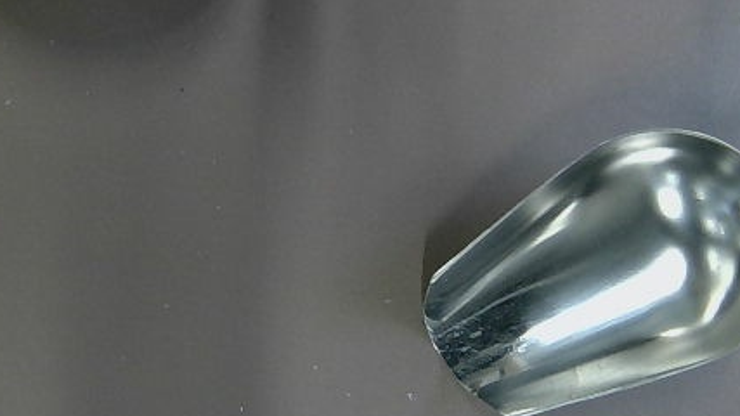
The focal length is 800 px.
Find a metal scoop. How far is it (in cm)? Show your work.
Location: (642, 262)
Endpoints: (633, 136), (708, 362)
Size in pixels = sqrt((708 - 633)^2 + (362 - 136)^2) = 238 px
Real size: about 9.7 cm
Depth = focal length * real size / size in pixels = 800 * 9.7 / 238 = 32.6 cm
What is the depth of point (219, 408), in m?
0.354
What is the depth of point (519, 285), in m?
0.332
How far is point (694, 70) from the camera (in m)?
0.359
